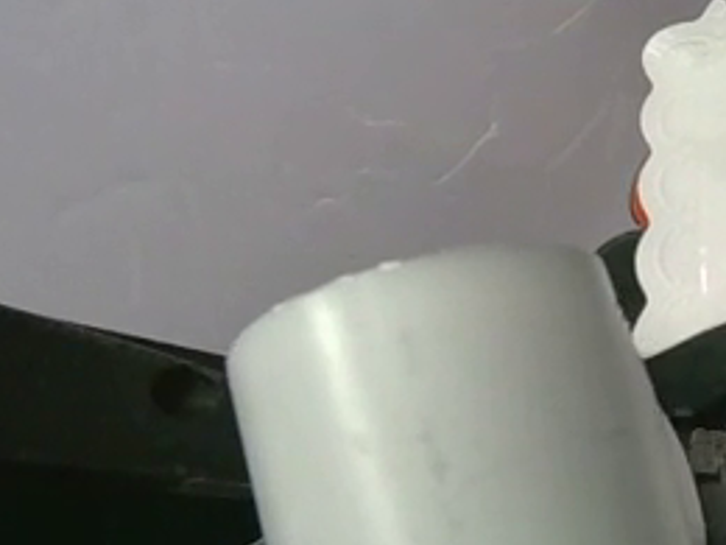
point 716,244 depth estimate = 36 cm
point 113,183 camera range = 76 cm
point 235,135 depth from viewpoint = 78 cm
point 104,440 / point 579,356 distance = 11 cm
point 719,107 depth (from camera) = 40 cm
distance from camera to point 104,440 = 19 cm
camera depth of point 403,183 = 81 cm
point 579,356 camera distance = 9 cm
